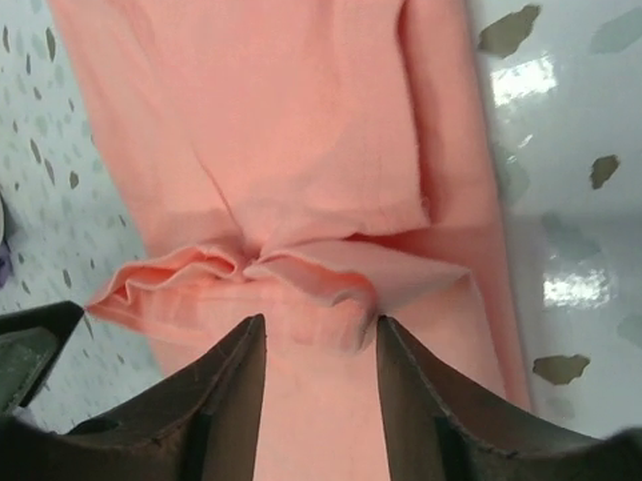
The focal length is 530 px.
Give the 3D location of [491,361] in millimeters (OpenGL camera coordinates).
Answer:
(58, -41, -175)

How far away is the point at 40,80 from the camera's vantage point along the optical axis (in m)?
0.367

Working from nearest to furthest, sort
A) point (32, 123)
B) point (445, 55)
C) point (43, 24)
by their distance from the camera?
point (445, 55) < point (43, 24) < point (32, 123)

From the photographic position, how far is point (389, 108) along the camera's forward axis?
0.562 feet

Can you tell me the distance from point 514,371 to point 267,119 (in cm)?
13.4

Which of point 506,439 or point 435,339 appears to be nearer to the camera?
point 506,439

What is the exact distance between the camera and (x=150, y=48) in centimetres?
25.1

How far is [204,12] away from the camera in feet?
0.715

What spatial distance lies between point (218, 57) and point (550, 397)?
18.4 cm

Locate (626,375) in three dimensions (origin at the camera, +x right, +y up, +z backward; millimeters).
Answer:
(94, -41, -158)

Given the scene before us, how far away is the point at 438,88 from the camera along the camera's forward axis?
162 mm

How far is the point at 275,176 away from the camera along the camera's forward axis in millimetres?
220

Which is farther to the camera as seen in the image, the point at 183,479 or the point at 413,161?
the point at 413,161

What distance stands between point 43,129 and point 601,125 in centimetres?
37.8

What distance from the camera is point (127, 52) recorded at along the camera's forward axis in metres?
0.269

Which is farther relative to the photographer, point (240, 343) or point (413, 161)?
point (413, 161)

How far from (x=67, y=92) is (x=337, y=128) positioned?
0.237 metres

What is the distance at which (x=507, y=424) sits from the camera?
0.073m

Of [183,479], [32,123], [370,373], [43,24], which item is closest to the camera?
[183,479]

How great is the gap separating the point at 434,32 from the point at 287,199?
0.290 ft

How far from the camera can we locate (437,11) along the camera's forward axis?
156mm

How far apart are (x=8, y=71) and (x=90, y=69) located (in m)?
0.148

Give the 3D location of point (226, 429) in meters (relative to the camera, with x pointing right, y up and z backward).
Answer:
(-0.016, -0.032, -0.087)
